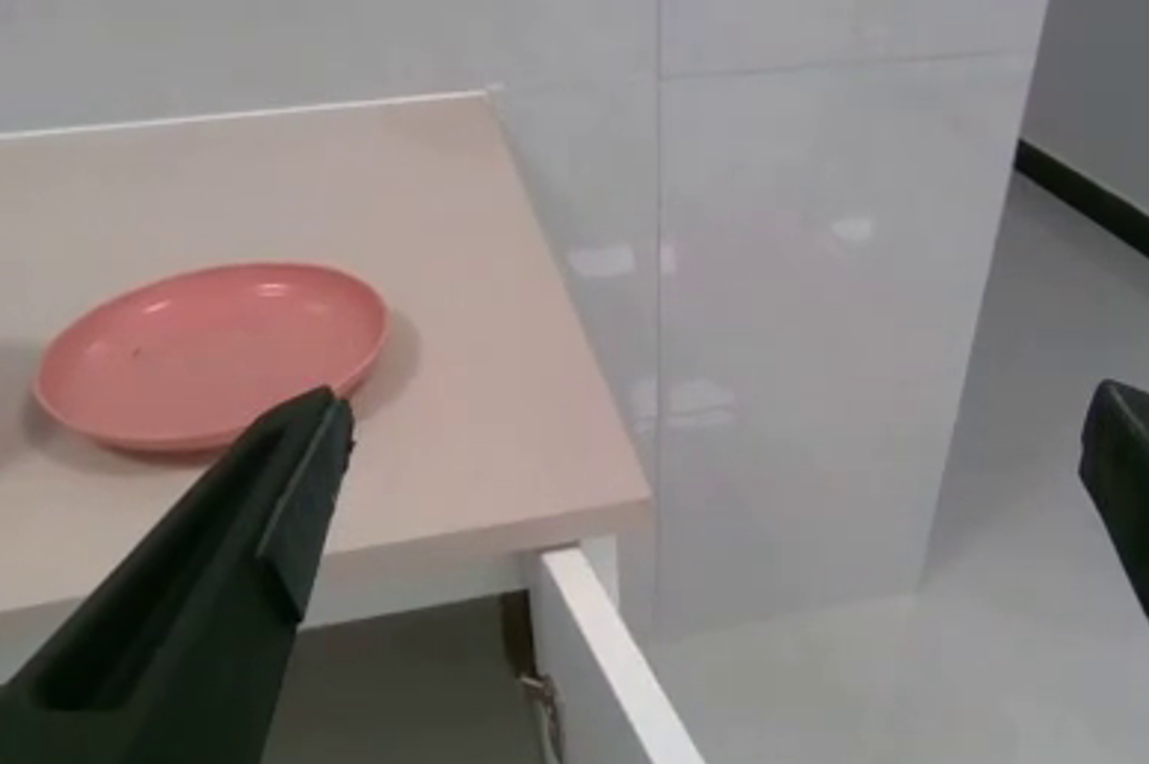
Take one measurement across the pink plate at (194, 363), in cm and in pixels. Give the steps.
Actual size: about 16.3 cm
Edges: (51, 417), (381, 293)
Apparent size = sqrt((381 - 51)^2 + (417 - 293)^2) = 353 px
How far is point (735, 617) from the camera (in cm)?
145.8
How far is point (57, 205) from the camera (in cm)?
62.6
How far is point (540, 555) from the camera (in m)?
0.429
